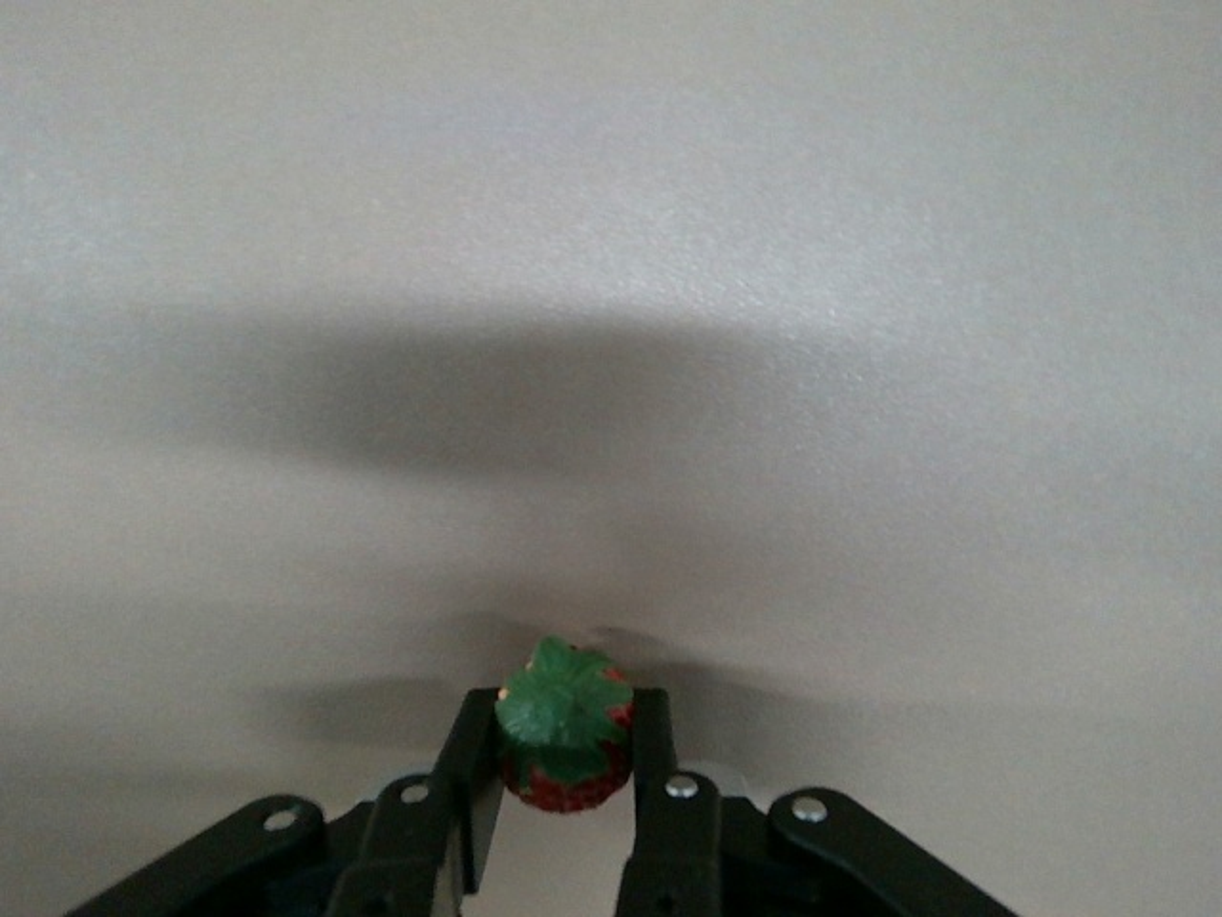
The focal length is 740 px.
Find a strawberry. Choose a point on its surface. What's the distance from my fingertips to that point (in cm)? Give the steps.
Where the fingertips would meet: at (567, 730), depth ≈ 16.4 cm
Strawberry: at (562, 707), depth ≈ 13.2 cm
Forward = object depth − fingertip depth = 13.2 − 16.4 = -3.2 cm
Right of the fingertips ≈ 0.1 cm
Down from the fingertips ≈ -1.6 cm
Total distance = √(forward² + right² + down²) = √((-3.2)² + 0.1² + (-1.6)²) = 3.6 cm
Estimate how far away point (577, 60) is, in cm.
13.5
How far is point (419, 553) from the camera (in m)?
0.150
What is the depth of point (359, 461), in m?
0.147
